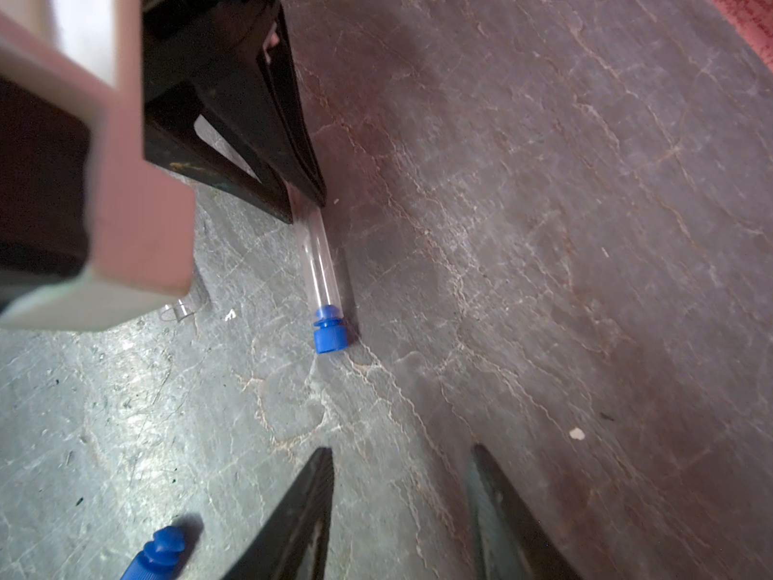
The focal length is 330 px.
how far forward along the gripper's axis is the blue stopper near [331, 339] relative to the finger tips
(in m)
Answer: Roughly 0.069 meters
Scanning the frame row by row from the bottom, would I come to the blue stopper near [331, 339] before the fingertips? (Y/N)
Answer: N
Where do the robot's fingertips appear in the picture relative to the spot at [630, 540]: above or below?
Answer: Above
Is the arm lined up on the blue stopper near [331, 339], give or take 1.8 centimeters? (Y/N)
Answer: N
